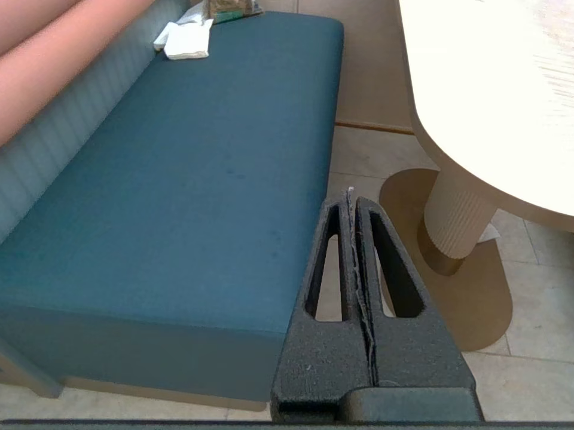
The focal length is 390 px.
| camera-to-surface at (205,74) distance | 98.4 centimetres |
| depth to the surface at (519,35) | 58.1 centimetres |
| greater camera distance (the surface at (33,404), the surface at (385,25)) | the surface at (385,25) |
